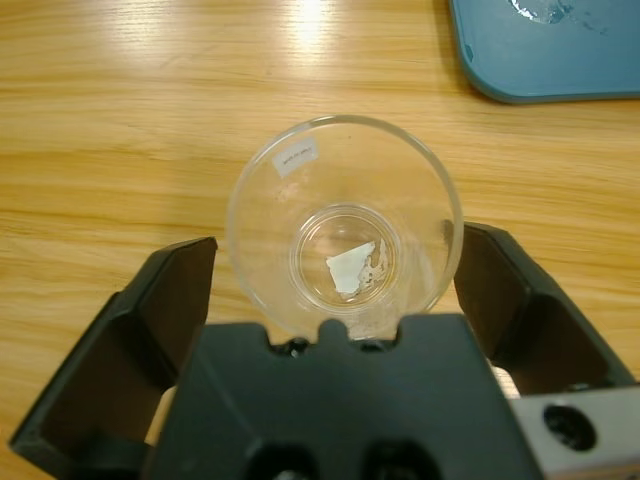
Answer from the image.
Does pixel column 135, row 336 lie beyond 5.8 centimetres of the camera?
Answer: Yes.
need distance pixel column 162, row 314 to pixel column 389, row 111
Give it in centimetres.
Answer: I get 16.9 centimetres.
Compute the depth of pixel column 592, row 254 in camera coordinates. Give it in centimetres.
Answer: 16.2 centimetres from the camera.
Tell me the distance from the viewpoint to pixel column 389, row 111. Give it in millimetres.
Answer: Looks like 183 millimetres.
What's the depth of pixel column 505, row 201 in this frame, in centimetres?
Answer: Looks like 17.0 centimetres.
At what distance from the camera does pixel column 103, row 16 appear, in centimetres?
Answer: I'd estimate 21.1 centimetres.
